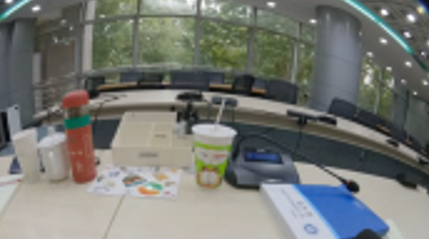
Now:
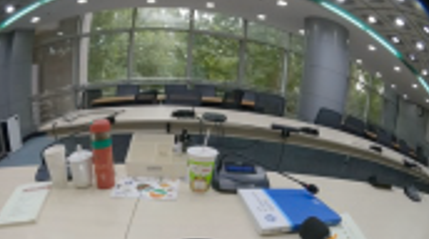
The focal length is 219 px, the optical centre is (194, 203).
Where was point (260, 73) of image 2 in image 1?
[269, 63]
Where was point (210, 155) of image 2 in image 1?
[225, 136]
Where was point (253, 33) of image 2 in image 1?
[261, 23]
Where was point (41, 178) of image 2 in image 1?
[13, 169]
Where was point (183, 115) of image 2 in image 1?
[189, 98]
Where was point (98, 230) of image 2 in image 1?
out of view
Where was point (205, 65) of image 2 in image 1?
[213, 55]
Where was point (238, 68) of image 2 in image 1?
[246, 58]
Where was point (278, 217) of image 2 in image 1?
[320, 228]
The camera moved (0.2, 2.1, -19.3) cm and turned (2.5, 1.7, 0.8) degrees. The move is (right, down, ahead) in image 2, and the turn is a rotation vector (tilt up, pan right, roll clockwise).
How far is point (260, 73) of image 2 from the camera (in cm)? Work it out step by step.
Match in image 1: (269, 63)
Lens distortion: too large to triangulate
Depth ≈ 466.0 cm
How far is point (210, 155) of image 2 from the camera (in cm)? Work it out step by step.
Match in image 1: (225, 136)
Lens distortion: small
With the camera's turn undone = (225, 136) rotated by (-2.5, -1.7, -0.8) degrees = (217, 146)
Parallax in y = 146 - 155 = -9 px, too small to triangulate
Depth ≈ 62.1 cm
